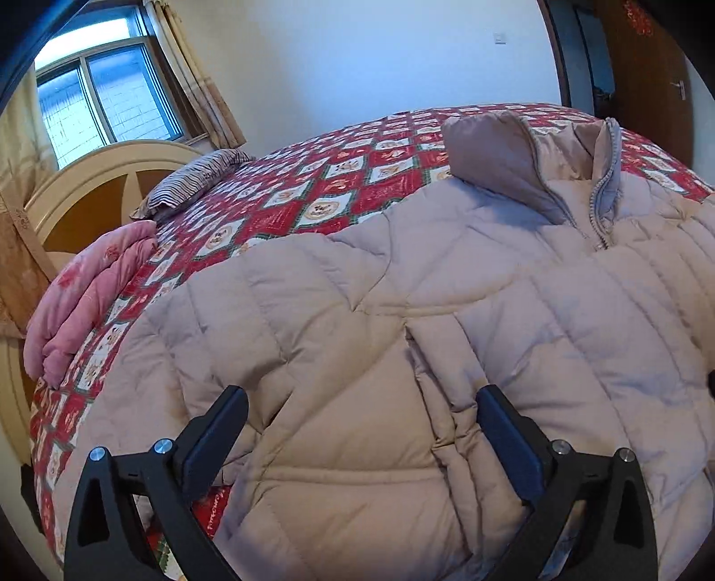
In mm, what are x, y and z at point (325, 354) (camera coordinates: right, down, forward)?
(-16, 21, 128)

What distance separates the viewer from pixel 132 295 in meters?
0.435

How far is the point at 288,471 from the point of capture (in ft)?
0.305

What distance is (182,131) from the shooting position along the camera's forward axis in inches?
48.07

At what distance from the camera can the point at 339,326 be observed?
13.9cm

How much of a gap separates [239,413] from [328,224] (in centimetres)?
27.5

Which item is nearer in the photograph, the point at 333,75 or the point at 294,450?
the point at 294,450

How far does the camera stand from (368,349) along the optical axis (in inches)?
4.89

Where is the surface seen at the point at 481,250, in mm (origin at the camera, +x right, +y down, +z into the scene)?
(76, -36, 160)

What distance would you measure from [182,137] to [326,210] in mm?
1712

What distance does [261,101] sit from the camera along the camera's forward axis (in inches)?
59.39

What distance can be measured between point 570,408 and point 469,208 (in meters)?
0.177

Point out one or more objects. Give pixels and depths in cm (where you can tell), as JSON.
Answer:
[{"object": "wooden headboard", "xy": [103, 178]}, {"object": "folded pink blanket", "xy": [90, 304]}, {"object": "striped pillow", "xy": [192, 183], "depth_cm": 91.2}, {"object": "red patterned quilt", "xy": [312, 188], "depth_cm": 44.9}]

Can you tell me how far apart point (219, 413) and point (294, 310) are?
77 millimetres

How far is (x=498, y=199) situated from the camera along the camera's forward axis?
0.662 feet

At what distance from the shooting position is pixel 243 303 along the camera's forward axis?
0.527 ft

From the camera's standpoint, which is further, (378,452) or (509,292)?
(509,292)

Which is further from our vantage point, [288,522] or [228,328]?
[228,328]
